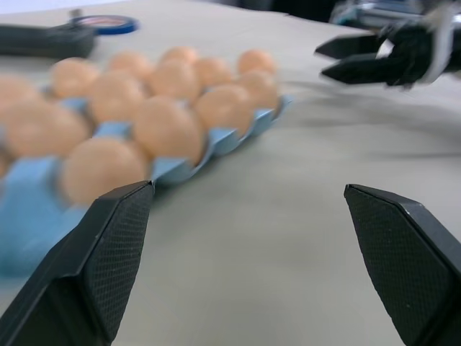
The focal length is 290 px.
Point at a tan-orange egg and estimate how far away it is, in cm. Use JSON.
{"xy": [103, 165], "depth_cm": 13.6}
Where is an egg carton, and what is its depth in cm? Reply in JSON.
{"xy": [36, 215], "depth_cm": 13.4}
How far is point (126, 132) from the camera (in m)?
0.165
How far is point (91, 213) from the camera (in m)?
0.070
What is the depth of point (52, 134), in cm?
15.2
